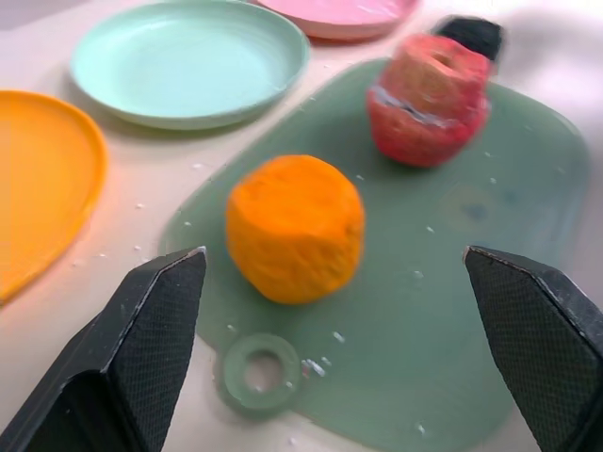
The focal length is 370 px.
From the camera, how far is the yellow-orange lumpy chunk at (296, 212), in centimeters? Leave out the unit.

15.7

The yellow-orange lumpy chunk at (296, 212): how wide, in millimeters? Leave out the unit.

62

